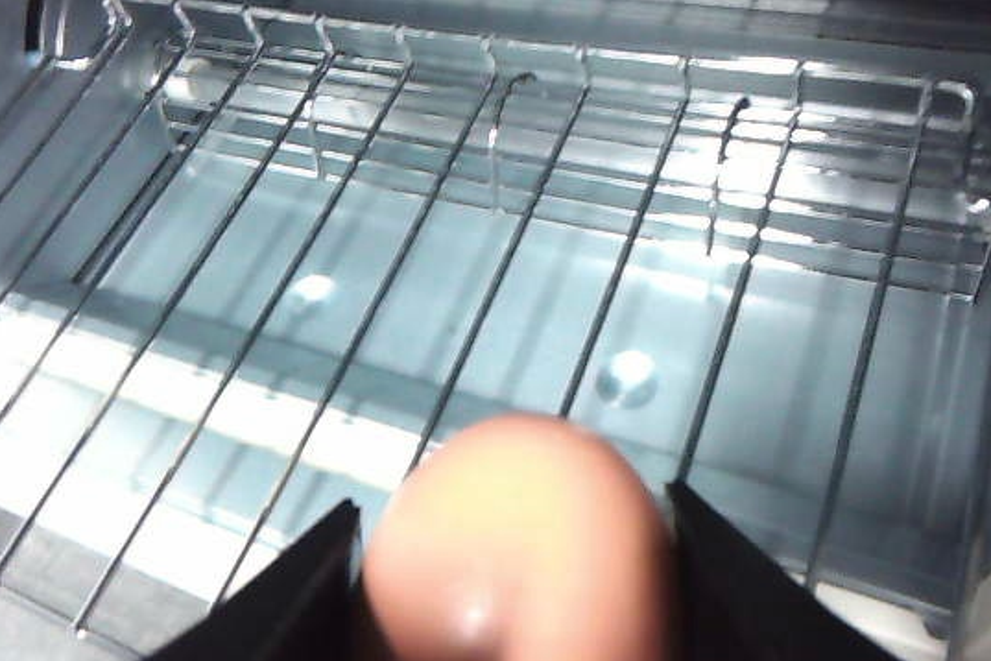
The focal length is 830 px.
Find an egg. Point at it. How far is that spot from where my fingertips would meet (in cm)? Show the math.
Where the fingertips would meet: at (514, 518), depth ~ 12.3 cm
Egg: at (515, 606), depth ~ 9.3 cm
Ahead = object depth - fingertip depth = 9.3 - 12.3 = -3.0 cm
Right of the fingertips ~ 0.0 cm
Down from the fingertips ~ 0.3 cm
Straight-line distance = sqrt(ahead**2 + right**2 + down**2) = sqrt((-3.0)**2 + 0.0**2 + 0.3**2) = 3.0 cm
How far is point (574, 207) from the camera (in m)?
0.263
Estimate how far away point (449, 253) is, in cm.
26.4
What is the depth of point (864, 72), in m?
0.242
